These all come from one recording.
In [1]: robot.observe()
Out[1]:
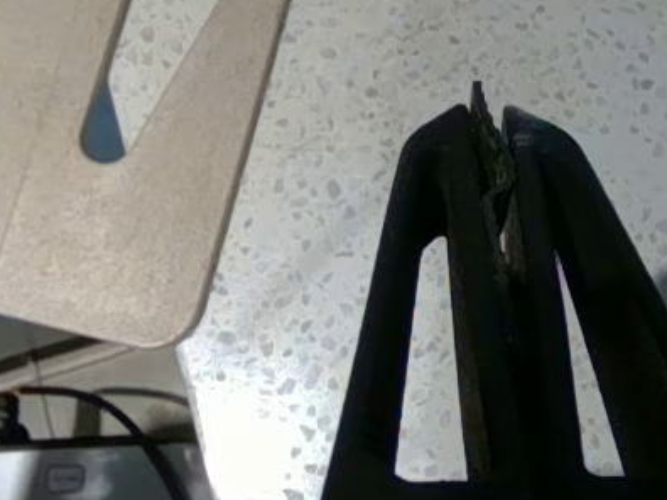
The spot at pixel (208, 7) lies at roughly 30.9 cm from the camera.
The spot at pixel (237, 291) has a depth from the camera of 30.2 cm.
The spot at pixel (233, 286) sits 30.2 cm from the camera.
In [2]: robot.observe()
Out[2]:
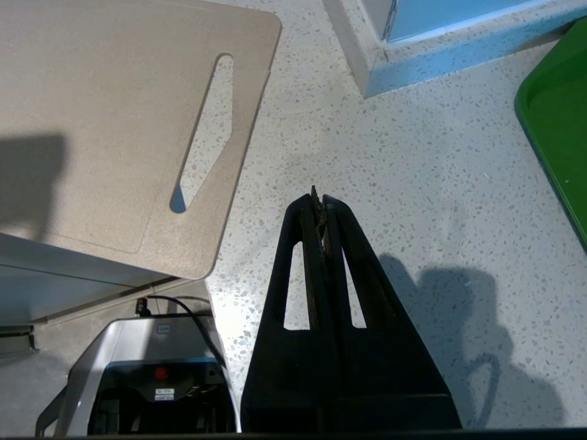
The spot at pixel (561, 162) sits 30.0 cm from the camera.
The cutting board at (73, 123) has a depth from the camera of 30.1 cm.
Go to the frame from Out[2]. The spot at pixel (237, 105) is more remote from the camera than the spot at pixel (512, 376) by 5.1 cm.
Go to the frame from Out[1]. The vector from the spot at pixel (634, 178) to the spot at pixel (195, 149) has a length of 12.1 cm.
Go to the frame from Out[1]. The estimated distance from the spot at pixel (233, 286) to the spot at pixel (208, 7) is 8.0 cm.
